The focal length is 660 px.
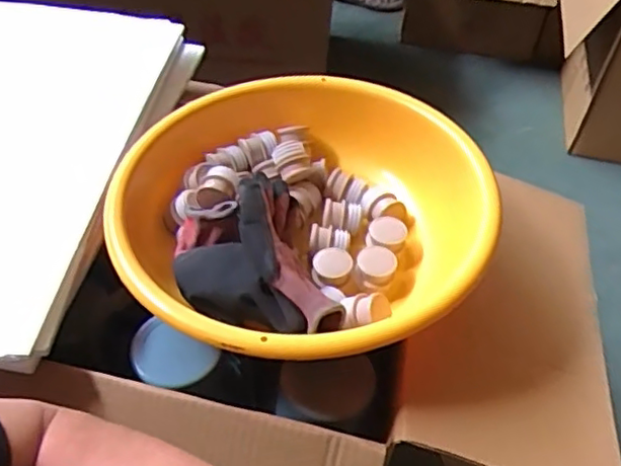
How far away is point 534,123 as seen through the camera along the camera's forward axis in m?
1.507

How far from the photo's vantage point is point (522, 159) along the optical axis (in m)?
1.434

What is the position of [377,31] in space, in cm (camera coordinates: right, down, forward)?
(17.9, -54.2, 178.6)

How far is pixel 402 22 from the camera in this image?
5.689ft

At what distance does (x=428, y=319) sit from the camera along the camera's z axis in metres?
0.531

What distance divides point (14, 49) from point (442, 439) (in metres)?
0.869

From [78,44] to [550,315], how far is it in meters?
0.766

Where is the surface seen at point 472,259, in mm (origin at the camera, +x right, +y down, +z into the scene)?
(137, 23, 566)

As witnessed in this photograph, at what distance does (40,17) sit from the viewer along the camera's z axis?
94.8 cm

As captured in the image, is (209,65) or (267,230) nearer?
(267,230)

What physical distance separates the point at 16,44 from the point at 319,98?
55.1 centimetres

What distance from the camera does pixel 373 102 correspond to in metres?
0.731

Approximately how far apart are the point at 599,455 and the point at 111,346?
0.452 meters

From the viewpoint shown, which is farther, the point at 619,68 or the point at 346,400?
the point at 619,68

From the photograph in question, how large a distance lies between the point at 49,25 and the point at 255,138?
0.438 m

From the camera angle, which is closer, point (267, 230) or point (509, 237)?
point (267, 230)

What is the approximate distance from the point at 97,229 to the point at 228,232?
0.127 metres

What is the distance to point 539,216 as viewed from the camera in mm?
792

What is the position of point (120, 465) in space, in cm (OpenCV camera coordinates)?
(-8.7, 10.6, 29.6)

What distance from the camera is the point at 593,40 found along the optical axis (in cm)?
132.6

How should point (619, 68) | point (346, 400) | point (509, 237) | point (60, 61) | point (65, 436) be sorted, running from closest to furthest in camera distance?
point (65, 436) → point (346, 400) → point (509, 237) → point (60, 61) → point (619, 68)

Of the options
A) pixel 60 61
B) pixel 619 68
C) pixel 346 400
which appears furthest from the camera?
pixel 619 68

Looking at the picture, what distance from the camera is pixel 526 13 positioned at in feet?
5.322
